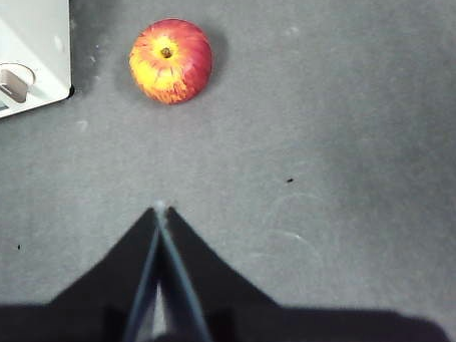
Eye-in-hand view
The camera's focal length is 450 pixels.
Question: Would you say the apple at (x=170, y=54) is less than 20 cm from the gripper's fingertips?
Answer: no

